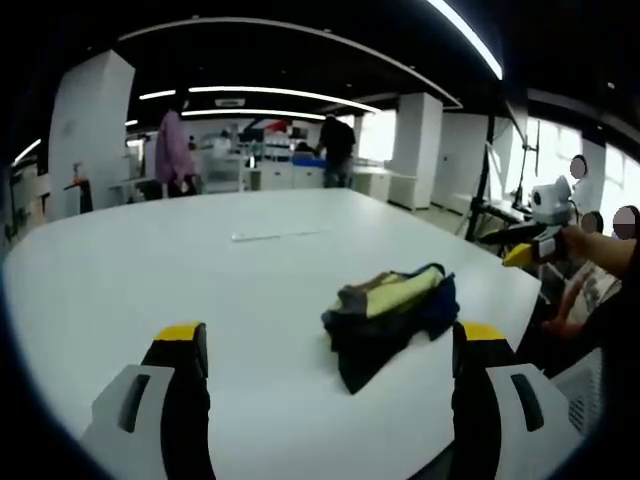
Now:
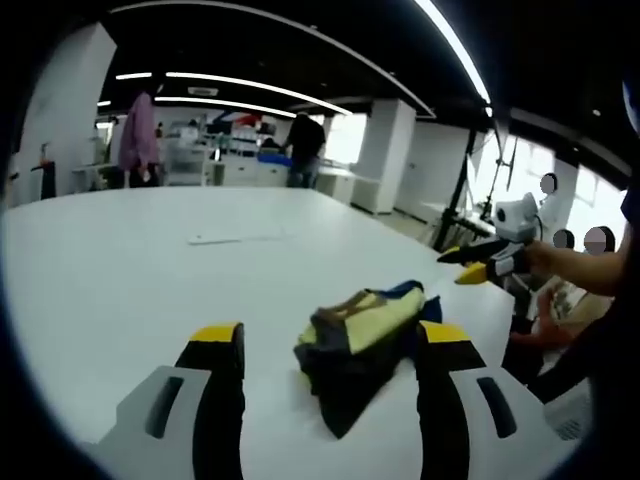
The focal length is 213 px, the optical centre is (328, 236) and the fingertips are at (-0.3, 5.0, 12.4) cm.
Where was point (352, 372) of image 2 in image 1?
[368, 334]
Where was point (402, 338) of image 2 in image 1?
[417, 311]
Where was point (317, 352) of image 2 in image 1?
[336, 314]
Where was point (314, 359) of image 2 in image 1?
[334, 320]
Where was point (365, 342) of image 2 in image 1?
[380, 308]
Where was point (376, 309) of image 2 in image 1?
[394, 284]
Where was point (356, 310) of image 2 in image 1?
[377, 285]
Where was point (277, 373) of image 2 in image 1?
[304, 338]
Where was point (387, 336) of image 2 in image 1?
[401, 305]
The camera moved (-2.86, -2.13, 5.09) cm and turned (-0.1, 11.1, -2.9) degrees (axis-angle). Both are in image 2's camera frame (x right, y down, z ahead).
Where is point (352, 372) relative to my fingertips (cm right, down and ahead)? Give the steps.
Match in image 1: (368, 334)
Lens distortion: too large to triangulate
Depth ~ 17.6 cm
Right of the camera ~ 2.3 cm
Down from the camera ~ 13.3 cm
From the fingertips = (right, down, depth) - fingertips = (2.3, 13.3, 17.6) - (-0.3, 5.0, 12.4) = (2.6, 8.3, 5.2) cm
Between the fingers? no
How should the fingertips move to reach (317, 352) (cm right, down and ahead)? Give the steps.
Match in image 1: (336, 314)
Lens distortion: too large to triangulate
Depth ~ 18.4 cm
Right of the camera ~ -1.0 cm
Down from the camera ~ 11.3 cm
From the fingertips = (right, down, depth) - fingertips = (-1.0, 11.3, 18.4) - (-0.3, 5.0, 12.4) = (-0.7, 6.3, 6.0) cm
Between the fingers? no
